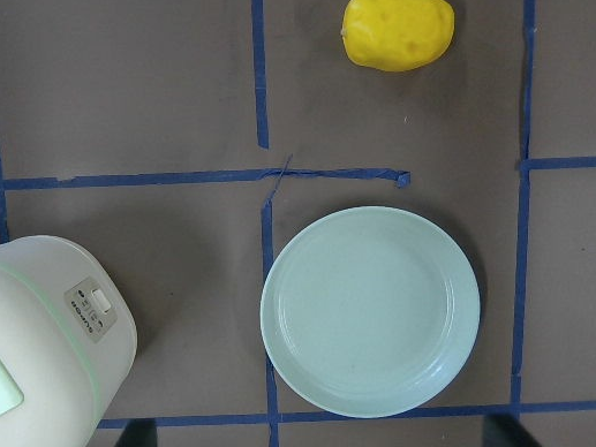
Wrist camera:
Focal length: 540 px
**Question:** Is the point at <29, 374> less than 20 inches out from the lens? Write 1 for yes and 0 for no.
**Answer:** 1

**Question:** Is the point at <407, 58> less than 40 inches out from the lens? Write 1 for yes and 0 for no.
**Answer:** 1

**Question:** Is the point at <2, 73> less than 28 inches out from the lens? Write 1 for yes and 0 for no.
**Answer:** 1

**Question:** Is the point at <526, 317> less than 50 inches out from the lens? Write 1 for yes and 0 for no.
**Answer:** 1

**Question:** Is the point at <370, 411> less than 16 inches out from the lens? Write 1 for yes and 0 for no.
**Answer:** 0

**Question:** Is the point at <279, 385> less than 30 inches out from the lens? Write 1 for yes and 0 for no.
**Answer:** 1

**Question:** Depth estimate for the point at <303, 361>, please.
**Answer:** Approx. 19.8 inches

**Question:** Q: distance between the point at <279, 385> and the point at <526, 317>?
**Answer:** Approx. 9.7 inches

